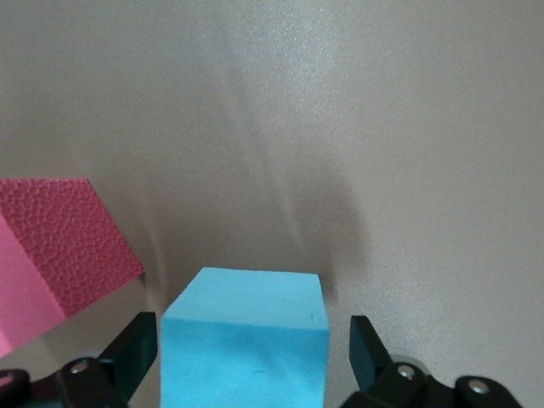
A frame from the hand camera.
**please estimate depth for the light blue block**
approximately 11.7cm

